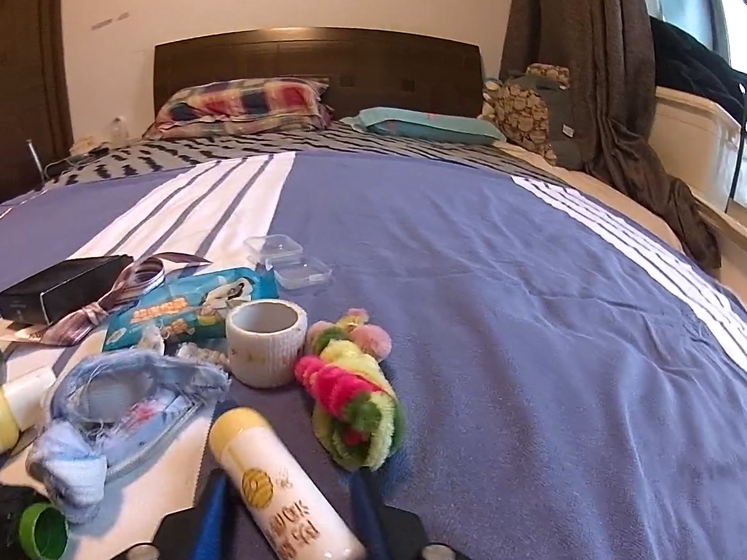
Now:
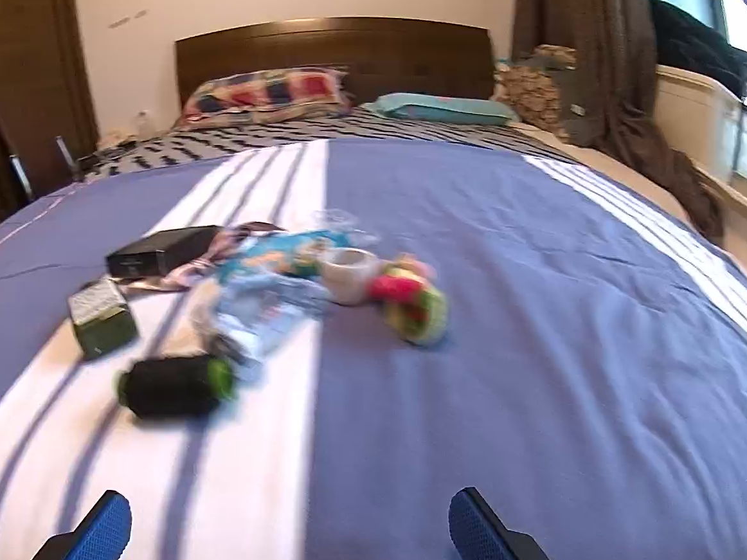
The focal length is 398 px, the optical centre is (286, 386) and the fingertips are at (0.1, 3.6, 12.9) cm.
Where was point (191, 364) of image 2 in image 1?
out of view
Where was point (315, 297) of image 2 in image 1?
[206, 385]
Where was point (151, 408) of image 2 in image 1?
out of view
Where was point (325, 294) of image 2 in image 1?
[221, 379]
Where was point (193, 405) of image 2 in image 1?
out of view
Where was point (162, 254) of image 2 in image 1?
[46, 297]
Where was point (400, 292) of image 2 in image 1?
[323, 396]
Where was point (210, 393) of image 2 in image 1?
[23, 553]
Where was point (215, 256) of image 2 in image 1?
[111, 300]
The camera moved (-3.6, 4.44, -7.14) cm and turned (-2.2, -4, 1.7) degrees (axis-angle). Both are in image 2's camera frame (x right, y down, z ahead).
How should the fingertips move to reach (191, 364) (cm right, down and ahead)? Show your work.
In image 1: out of view, so can't triangulate
Depth ≈ 16.6 cm
Right of the camera = (x − centre x) × depth / focal length = (191 − 286) × 16.6 / 398 = -4.0 cm
Down from the camera = (y − centre y) × depth / focal length = (364 − 386) × 16.6 / 398 = -0.9 cm
Offset = (right, down, depth) − fingertips = (-4.0, -0.9, 16.6) − (0.1, 3.6, 12.9) = (-4.1, -4.5, 3.7) cm
Would closing now pinch that exact spot? no
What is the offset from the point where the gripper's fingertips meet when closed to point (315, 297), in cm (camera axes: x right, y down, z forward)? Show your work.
In image 1: (206, 385)
Lens distortion: small
With the camera's turn undone = (206, 385) rotated by (2.2, 4, -1.7) degrees = (234, 372)
Shift in x = 234 − 315 = -81 px
Pixels from centre = 234 − 286 = -52 px
Depth = (focal length × move right − pixels from centre × move ahead) / shift = (398 × (-3.6) − (-52) × (-7.14)) / (-81) = (-1432.8 − 371.28) / (-81) = -1804.08 / (-81) = 22.3 cm
Right of the camera ≈ 1.7 cm
Down from the camera ≈ -5.1 cm
Offset = (right, down, depth) − fingertips = (1.7, -5.1, 22.3) − (0.1, 3.6, 12.9) = (1.6, -8.7, 9.4) cm
Would closing now pinch that exact spot? no
